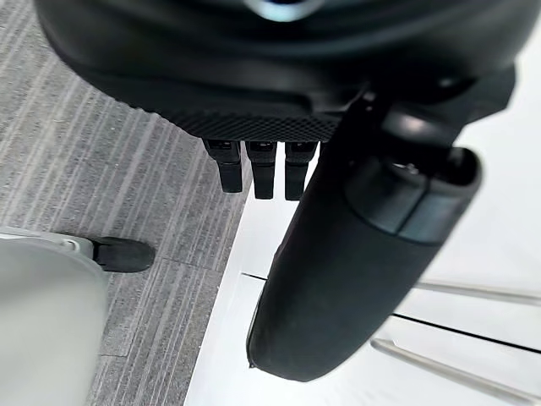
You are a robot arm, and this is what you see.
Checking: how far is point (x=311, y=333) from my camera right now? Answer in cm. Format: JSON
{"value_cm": 6.3}
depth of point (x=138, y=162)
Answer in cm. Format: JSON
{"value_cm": 57.1}
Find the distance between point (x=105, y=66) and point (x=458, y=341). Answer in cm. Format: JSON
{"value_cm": 27.0}
